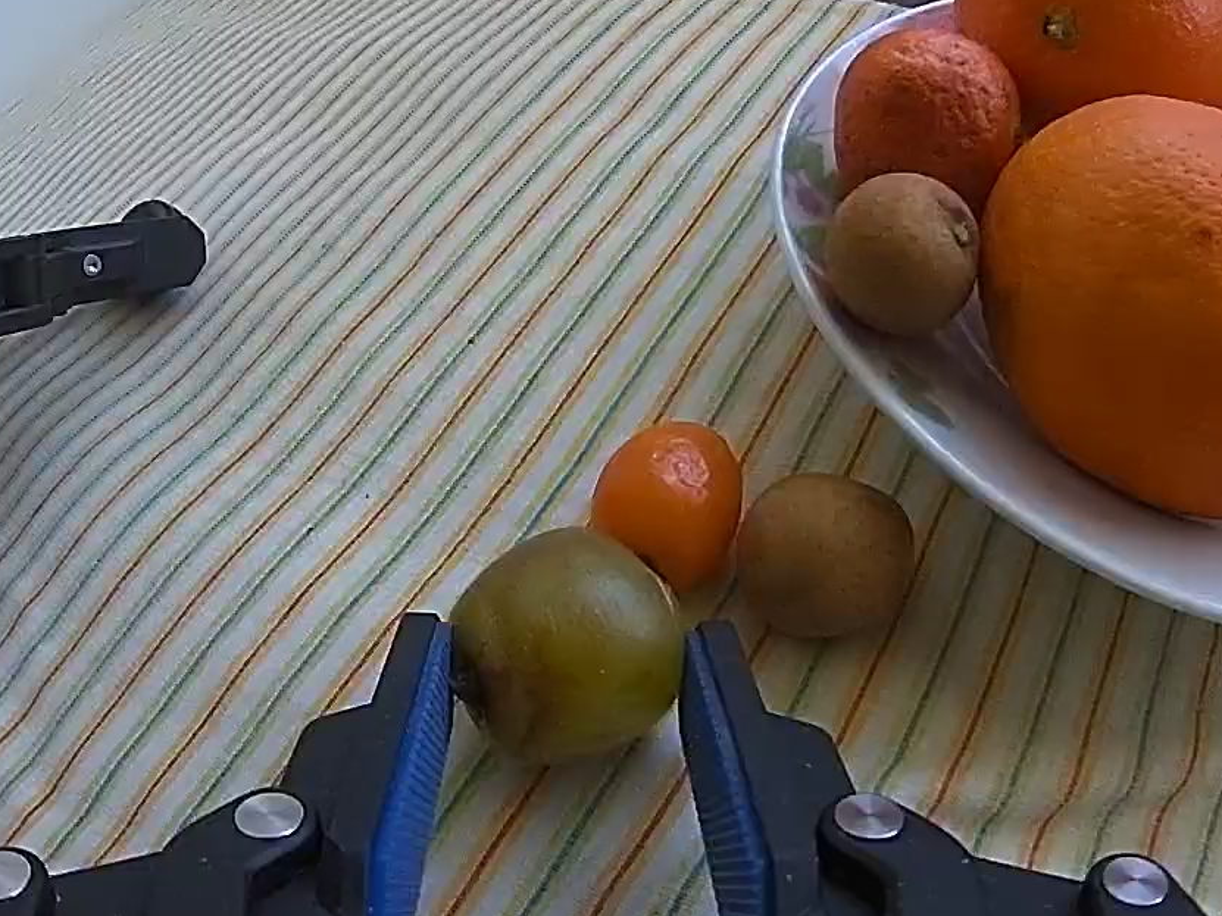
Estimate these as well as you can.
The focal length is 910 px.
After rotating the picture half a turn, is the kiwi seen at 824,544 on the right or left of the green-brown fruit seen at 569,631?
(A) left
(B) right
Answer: (A) left
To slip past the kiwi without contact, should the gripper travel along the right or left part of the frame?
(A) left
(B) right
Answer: (A) left
